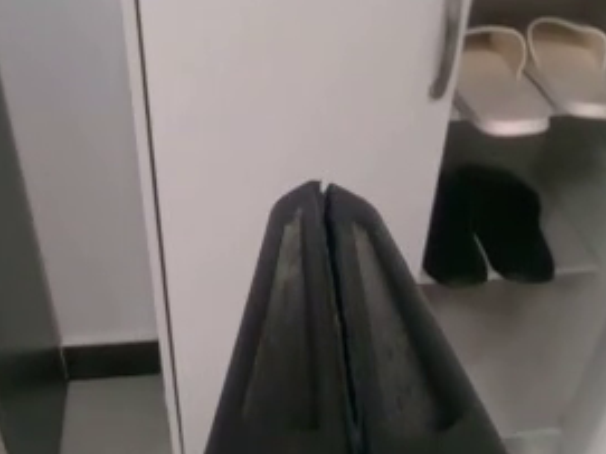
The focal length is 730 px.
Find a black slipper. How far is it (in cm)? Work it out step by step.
Position in the image: (502, 197)
Endpoints: (475, 232), (540, 217)
Apparent size = sqrt((540 - 475)**2 + (232 - 217)**2) = 67 px
Actual size ~ 8.5 cm
Depth = focal length * actual size / apparent size = 730 * 8.5 / 67 = 92.6 cm
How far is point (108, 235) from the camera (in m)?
1.034
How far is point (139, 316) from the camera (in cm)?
113.3
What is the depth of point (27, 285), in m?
0.965
